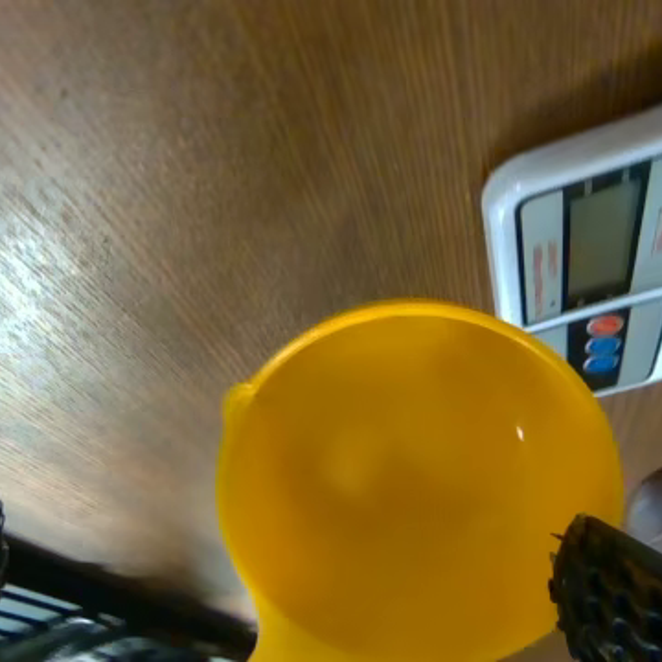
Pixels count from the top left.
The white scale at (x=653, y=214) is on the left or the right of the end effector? right
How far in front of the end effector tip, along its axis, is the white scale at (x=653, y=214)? 4.5 inches
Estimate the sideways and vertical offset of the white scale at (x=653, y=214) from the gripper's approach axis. right 4.5 inches, then up 0.9 inches
